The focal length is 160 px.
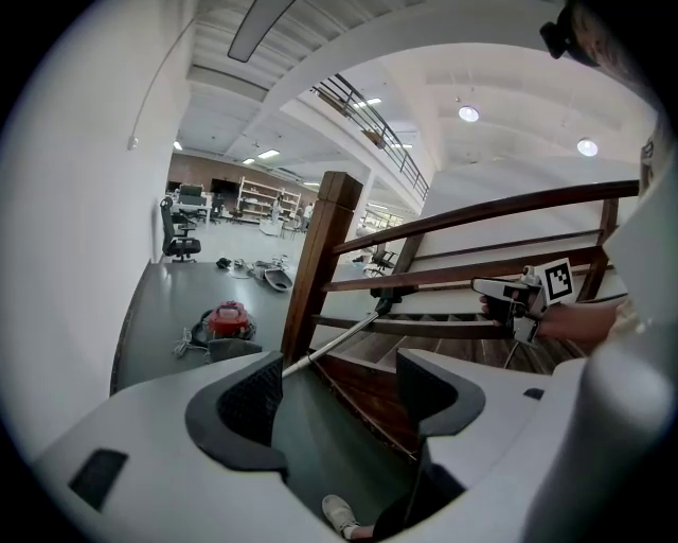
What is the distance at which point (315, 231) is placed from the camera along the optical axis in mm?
799

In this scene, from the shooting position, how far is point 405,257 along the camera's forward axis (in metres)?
1.839

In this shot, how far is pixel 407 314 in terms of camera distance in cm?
180.9

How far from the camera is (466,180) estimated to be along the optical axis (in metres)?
1.395

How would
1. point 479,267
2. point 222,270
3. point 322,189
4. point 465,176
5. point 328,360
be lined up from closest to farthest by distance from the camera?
point 479,267, point 322,189, point 328,360, point 465,176, point 222,270

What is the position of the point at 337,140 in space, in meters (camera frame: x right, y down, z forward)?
(-0.045, -2.426, 2.458)

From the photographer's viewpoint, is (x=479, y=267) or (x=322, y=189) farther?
(x=322, y=189)

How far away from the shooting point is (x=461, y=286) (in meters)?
1.484

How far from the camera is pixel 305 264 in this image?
2.808 feet

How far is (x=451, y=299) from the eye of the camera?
1.531 m

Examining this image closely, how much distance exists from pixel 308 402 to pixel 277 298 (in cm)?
120.0

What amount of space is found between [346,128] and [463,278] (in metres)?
3.299

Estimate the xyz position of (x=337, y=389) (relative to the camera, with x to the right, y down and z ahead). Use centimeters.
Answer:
(-1.7, 78.8, 93.7)

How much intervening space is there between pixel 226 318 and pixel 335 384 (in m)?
0.803

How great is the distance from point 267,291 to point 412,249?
1.835 meters

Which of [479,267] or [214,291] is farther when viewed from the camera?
[214,291]

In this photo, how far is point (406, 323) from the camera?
1.797 feet

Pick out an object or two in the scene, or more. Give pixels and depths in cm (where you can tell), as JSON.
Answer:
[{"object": "wand", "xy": [340, 337]}, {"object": "vacuum", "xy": [228, 317], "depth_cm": 78.1}]
